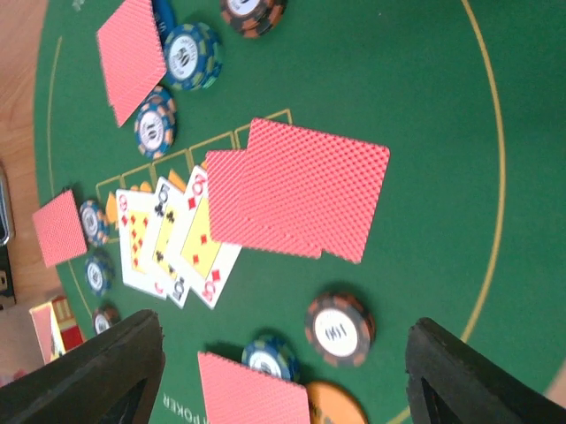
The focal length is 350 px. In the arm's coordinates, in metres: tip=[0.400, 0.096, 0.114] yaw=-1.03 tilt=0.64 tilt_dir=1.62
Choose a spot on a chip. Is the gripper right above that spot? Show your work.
Chip: at (339, 330)
Where the gripper would land: (395, 252)
Error right in the image ~ -0.024 m
Error up in the image ~ -0.046 m
Image right, in the arm's axes = (cos(yaw), sin(yaw)) = (cos(-1.03), sin(-1.03)) = (0.515, -0.857)
Image up, in the arm's axes = (-sin(yaw), cos(yaw)) = (0.857, 0.515)
Move = error right * image right + error up * image up = -0.024 * (0.515, -0.857) + (-0.046) * (0.857, 0.515) = (-0.052, -0.003) m
New position = tip + move = (0.400, 0.096) + (-0.052, -0.003) = (0.348, 0.093) m
Distance to move = sqrt((-0.052)**2 + (-0.003)**2) = 0.052 m
Lined up (within 0.02 m)? 0.052 >= 0.02, so no
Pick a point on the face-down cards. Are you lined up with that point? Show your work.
Face-down cards: at (301, 199)
Where the gripper would land: (395, 252)
Error right in the image ~ -0.055 m
Error up in the image ~ 0.024 m
Image right, in the arm's axes = (cos(yaw), sin(yaw)) = (cos(-1.03), sin(-1.03)) = (0.515, -0.857)
Image up, in the arm's axes = (-sin(yaw), cos(yaw)) = (0.857, 0.515)
Move = error right * image right + error up * image up = -0.055 * (0.515, -0.857) + 0.024 * (0.857, 0.515) = (-0.008, 0.059) m
New position = tip + move = (0.400, 0.096) + (-0.008, 0.059) = (0.392, 0.155) m
Distance to move = sqrt((-0.008)**2 + 0.059**2) = 0.060 m
Lined up (within 0.02 m)? 0.060 >= 0.02, so no
